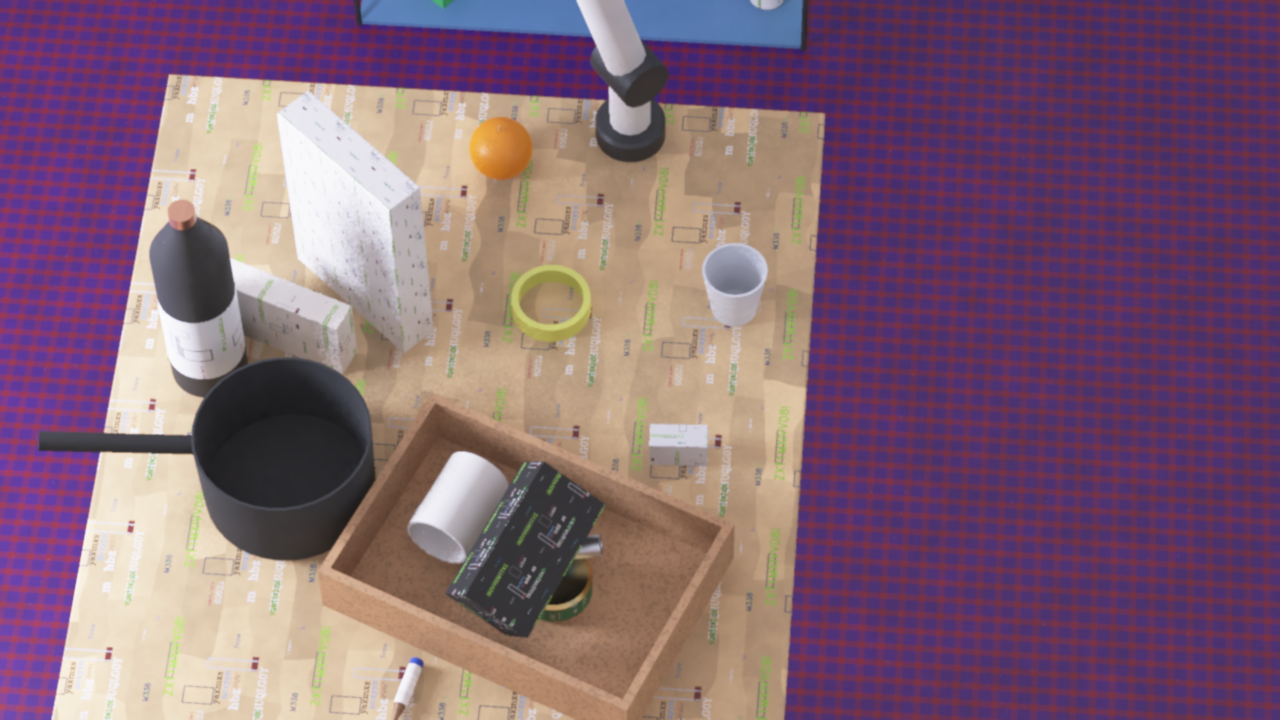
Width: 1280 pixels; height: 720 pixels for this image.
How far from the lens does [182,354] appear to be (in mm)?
4425

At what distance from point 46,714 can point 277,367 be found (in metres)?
0.92

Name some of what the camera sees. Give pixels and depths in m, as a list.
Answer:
- box [294, 318]: 4.451 m
- marker [407, 686]: 4.270 m

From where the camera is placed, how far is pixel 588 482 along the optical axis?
4.37 m

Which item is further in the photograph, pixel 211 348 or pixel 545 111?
pixel 545 111

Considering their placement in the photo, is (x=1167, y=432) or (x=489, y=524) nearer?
(x=489, y=524)

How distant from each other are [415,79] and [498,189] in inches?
41.14

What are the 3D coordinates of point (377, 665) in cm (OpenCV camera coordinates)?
(-28.8, 33.6, 430.2)

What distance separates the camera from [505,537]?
422.2 centimetres

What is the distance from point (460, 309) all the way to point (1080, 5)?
1518 mm

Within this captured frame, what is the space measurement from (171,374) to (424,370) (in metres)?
0.29

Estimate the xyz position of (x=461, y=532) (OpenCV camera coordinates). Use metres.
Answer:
(-0.196, 0.189, 4.301)

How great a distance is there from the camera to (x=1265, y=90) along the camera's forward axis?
5.64m

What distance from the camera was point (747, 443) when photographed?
4.45 metres

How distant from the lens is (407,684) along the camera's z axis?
4.27m

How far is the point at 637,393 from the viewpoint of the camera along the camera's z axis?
449.2 cm

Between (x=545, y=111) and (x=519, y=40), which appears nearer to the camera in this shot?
(x=545, y=111)

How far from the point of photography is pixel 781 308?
4554 millimetres
